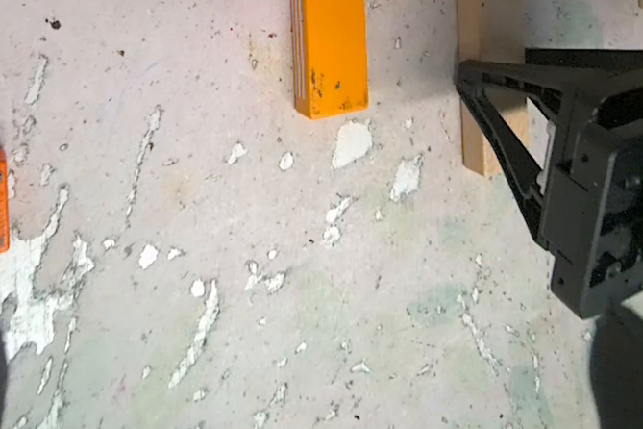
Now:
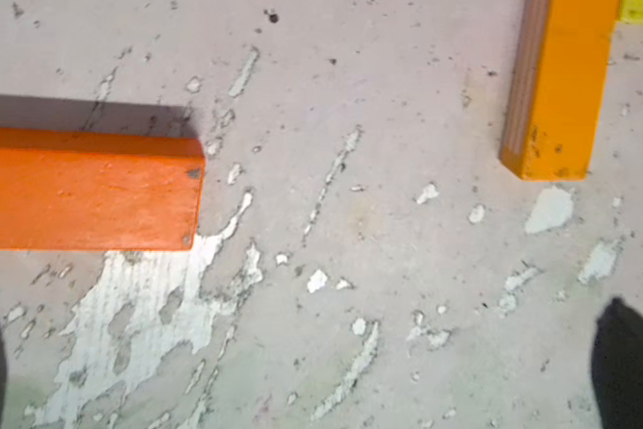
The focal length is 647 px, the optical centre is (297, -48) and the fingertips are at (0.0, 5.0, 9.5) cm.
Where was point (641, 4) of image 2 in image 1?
out of view
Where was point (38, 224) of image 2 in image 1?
out of view
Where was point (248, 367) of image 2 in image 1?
[97, 353]
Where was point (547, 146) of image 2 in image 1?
[326, 85]
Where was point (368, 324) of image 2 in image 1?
[206, 284]
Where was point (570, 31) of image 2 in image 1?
out of view
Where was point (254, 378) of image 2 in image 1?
[104, 362]
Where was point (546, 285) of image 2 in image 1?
[363, 210]
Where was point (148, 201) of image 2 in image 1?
out of view
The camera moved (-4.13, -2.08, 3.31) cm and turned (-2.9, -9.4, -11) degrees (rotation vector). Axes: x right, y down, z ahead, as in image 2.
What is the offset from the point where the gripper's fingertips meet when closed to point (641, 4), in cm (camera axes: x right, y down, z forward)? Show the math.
Match in image 1: out of view, so can't triangulate
Estimated depth ≈ 22.9 cm
Right of the camera = (x - centre x) × depth / focal length = (641 - 297) × 22.9 / 647 = 12.2 cm
Down from the camera = (y - centre y) × depth / focal length = (4 - (-48)) × 22.9 / 647 = 1.8 cm
Offset = (right, down, depth) - fingertips = (12.2, 1.8, 22.9) - (0.0, 5.0, 9.5) = (12.2, -3.2, 13.4) cm
Between the fingers? no
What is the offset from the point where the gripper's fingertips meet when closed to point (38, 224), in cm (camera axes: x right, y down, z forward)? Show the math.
Match in image 1: out of view, so can't triangulate
Estimated depth ≈ 18.2 cm
Right of the camera ≈ -7.2 cm
Down from the camera ≈ 7.1 cm
Offset = (right, down, depth) - fingertips = (-7.2, 7.1, 18.2) - (0.0, 5.0, 9.5) = (-7.2, 2.1, 8.7) cm
Between the fingers? no
